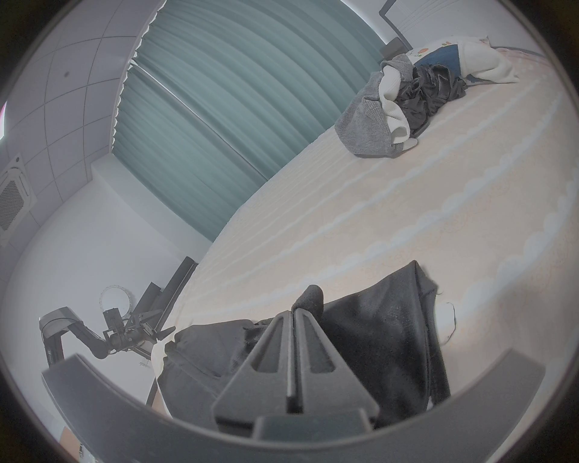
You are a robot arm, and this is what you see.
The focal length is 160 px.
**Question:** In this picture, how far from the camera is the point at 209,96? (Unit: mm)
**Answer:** 1130

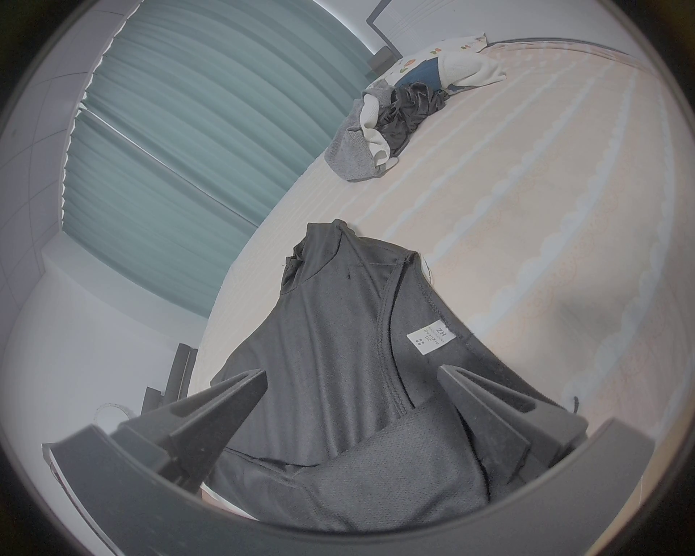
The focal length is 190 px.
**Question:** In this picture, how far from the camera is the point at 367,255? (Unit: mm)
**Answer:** 214

